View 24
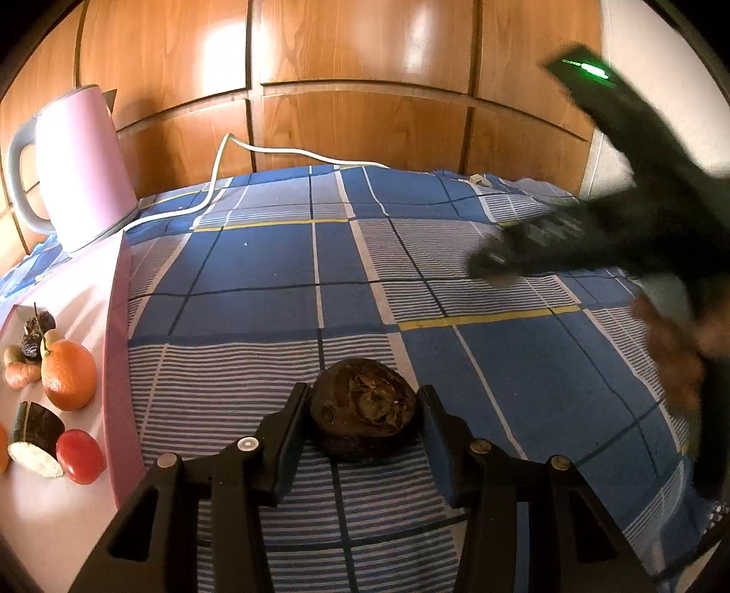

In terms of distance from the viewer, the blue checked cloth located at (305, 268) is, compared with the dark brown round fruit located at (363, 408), farther.
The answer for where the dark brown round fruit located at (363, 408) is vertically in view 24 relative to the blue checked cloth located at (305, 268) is down.
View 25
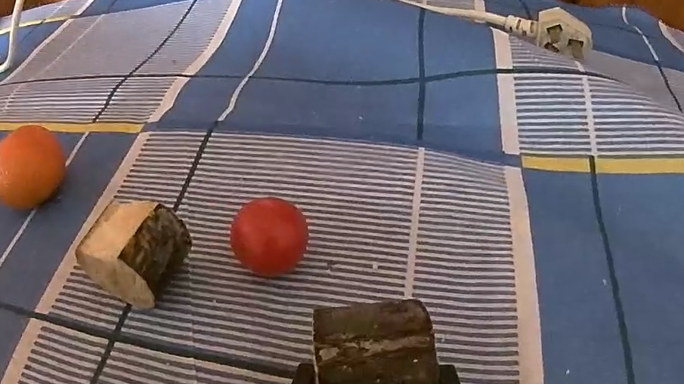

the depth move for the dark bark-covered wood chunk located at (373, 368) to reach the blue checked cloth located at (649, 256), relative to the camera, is farther
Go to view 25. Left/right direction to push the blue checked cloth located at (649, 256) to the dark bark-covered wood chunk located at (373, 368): left.
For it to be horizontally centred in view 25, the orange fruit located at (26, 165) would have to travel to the right.
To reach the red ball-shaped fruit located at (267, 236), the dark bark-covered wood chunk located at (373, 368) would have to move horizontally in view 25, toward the left.
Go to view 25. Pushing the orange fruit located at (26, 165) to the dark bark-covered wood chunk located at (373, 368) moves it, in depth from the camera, closer
